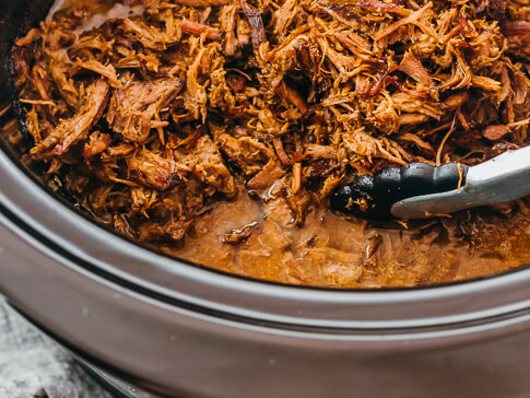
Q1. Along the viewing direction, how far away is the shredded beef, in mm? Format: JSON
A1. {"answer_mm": 422}

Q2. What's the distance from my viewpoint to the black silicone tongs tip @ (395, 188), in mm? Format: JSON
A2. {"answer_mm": 410}

